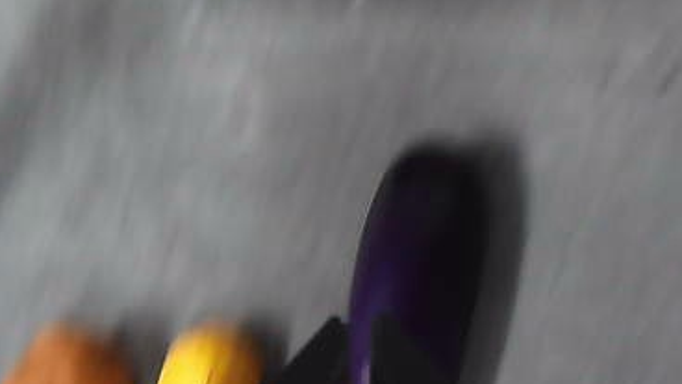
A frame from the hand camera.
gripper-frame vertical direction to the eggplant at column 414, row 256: down
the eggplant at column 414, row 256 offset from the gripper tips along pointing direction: 168 mm
